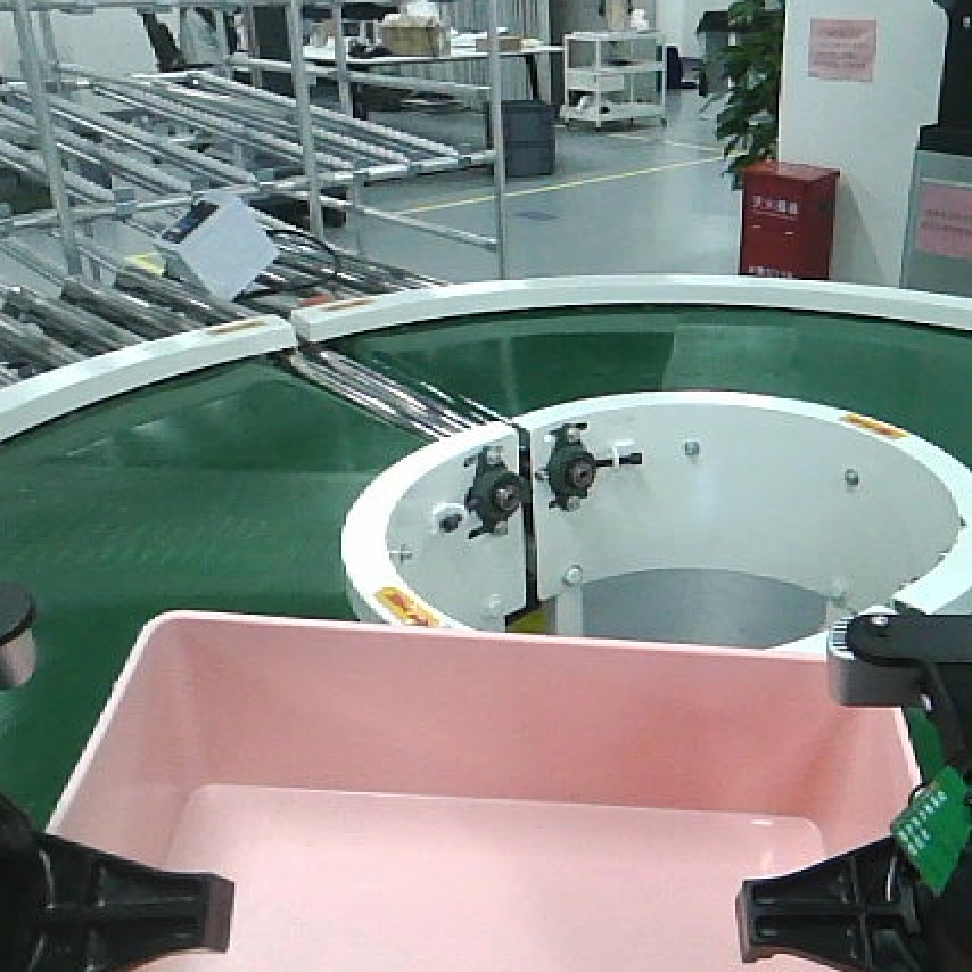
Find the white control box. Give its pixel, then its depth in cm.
(210, 237), 200.9 cm
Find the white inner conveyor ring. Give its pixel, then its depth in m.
(704, 513), 1.403 m
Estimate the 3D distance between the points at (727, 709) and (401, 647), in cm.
15.0
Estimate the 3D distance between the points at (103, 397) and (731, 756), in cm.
119.2
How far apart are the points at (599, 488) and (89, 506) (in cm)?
56.2
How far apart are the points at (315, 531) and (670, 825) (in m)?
0.694
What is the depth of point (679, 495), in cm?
139.6
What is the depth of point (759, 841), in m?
0.538
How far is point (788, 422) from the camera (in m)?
1.318
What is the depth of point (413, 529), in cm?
114.3
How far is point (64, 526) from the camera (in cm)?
114.0
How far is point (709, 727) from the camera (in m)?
0.519
